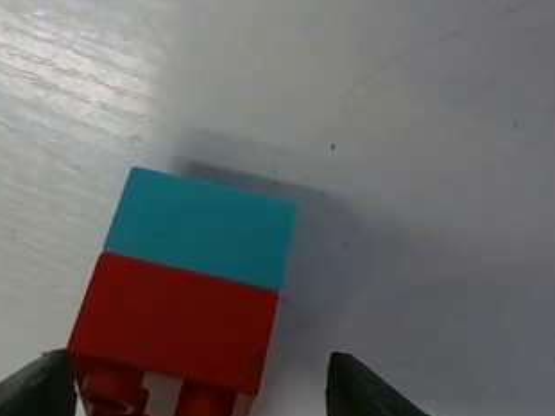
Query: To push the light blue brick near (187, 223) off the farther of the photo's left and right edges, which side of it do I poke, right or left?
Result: left
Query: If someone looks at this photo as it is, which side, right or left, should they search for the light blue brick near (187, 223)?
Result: left
